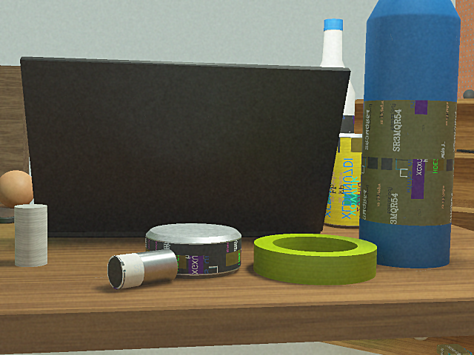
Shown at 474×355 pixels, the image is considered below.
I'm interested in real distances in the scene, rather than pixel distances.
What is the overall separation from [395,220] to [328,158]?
132 mm

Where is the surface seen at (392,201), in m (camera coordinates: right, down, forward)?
(0.145, 0.022, 0.586)

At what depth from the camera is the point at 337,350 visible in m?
2.111

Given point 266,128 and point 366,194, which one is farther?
point 266,128

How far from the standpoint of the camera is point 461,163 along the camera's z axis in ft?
7.031

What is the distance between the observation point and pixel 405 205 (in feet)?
1.910

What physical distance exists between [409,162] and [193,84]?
0.731 ft

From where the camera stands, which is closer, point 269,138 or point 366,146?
point 366,146

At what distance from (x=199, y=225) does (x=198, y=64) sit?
0.160 metres

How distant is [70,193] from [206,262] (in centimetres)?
22.4

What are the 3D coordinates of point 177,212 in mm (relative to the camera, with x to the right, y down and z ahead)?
(-67, 39, 707)

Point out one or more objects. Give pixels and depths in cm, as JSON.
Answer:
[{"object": "cylinder", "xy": [30, 235], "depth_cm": 55.7}, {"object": "ball", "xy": [15, 188], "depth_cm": 91.4}]

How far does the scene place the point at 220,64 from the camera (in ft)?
2.059

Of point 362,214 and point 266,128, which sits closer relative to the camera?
point 362,214

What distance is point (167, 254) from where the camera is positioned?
0.510 metres

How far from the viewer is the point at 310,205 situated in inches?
28.45

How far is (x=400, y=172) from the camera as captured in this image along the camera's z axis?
0.582 meters

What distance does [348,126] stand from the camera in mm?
992
